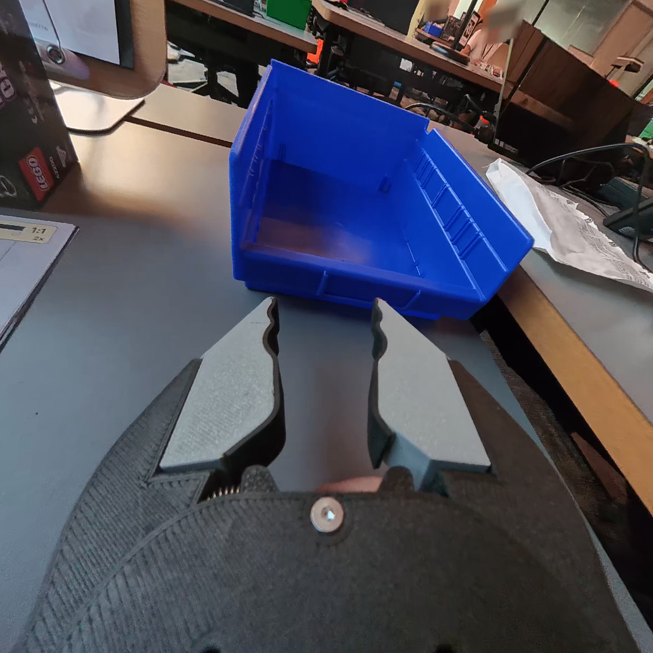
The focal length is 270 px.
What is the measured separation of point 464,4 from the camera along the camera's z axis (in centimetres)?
425.8

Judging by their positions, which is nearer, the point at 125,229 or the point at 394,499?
the point at 394,499

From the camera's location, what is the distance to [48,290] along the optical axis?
17.8cm

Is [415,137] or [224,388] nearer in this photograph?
[224,388]

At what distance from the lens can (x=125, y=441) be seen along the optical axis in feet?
0.216

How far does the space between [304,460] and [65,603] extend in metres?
0.126

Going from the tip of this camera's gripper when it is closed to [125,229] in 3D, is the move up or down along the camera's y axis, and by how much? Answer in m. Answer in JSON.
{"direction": "up", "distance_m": 0.068}

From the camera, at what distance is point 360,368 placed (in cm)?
21.2

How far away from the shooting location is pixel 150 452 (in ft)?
0.210

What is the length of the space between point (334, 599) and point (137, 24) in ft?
1.326

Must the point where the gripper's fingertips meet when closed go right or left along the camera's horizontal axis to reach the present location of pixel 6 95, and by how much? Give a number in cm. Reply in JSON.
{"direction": "left", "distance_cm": 21.0}

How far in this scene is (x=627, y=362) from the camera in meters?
0.196

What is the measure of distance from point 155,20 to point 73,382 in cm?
32.0

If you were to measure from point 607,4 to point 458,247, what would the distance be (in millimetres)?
7664

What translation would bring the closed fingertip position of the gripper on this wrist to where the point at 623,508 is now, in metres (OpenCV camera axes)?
(0.229, 0.153, 0.057)

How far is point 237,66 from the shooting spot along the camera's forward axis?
1.345 m

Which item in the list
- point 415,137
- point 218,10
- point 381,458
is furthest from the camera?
point 218,10

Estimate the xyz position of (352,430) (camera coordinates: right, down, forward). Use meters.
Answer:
(0.017, 0.068, 0.180)

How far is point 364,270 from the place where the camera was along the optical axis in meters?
0.202

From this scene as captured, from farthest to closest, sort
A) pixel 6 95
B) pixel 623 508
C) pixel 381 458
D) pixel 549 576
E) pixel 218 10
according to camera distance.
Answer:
pixel 218 10 → pixel 623 508 → pixel 6 95 → pixel 381 458 → pixel 549 576

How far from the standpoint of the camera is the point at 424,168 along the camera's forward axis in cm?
34.6

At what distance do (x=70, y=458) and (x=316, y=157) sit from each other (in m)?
0.411

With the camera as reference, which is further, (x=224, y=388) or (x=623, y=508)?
(x=623, y=508)

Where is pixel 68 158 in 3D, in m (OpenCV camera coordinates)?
(-0.234, -0.152, 0.249)

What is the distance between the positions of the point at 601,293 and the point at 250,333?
0.325m

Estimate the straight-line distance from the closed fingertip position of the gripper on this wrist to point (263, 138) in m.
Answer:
0.203

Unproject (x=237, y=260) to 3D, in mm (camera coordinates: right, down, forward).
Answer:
(-59, -44, 182)
